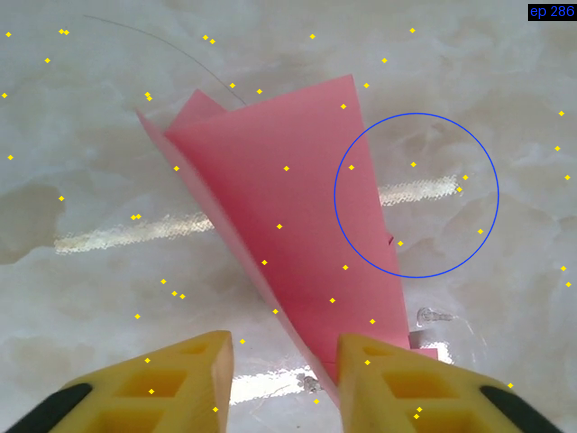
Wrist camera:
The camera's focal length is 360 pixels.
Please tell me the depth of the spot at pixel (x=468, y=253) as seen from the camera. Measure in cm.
13.9cm
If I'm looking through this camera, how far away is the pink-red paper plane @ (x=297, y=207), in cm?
13.1cm
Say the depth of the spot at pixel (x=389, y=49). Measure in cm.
13.3cm
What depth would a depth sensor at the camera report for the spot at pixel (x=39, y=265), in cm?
13.3cm
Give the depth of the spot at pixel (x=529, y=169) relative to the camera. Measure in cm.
13.8cm
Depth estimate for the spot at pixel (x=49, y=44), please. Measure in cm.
12.7cm
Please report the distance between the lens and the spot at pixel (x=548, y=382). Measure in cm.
14.4cm
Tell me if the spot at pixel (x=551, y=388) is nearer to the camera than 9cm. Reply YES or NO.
NO
